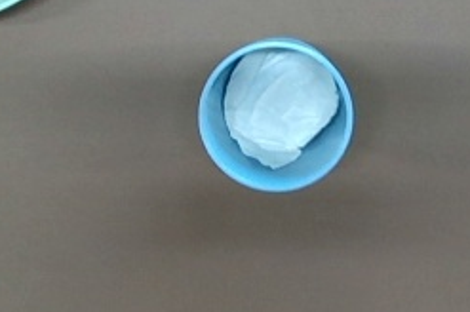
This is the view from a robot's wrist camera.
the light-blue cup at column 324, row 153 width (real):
84mm
